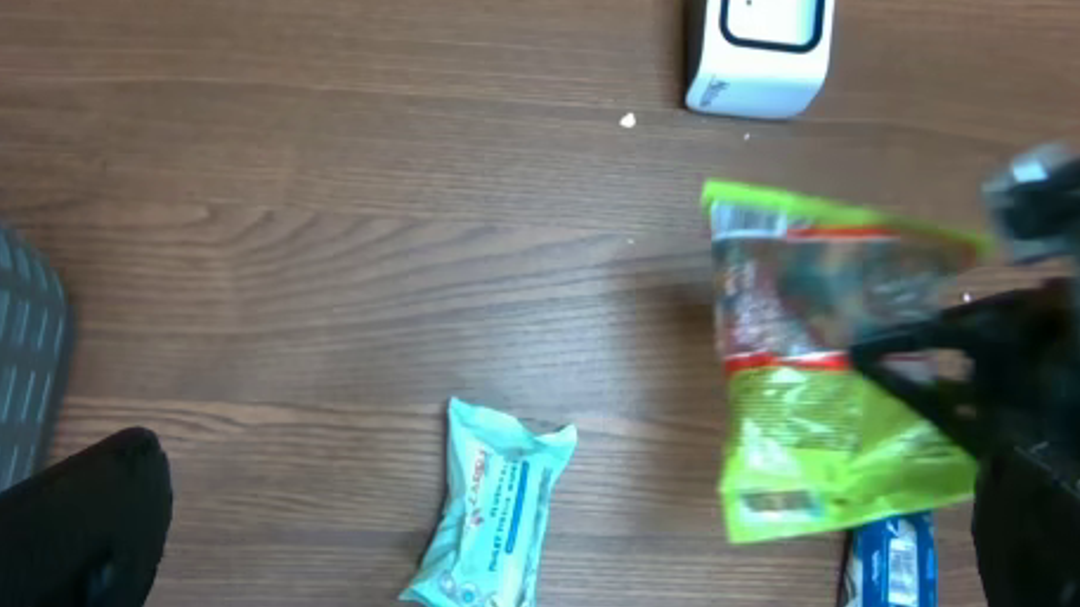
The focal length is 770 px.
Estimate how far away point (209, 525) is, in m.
0.44
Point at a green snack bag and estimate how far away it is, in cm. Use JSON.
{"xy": [835, 270], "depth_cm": 37.3}
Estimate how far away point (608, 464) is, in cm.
48.3
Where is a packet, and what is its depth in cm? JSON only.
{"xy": [473, 586], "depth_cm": 41.9}
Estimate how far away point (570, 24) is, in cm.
57.2
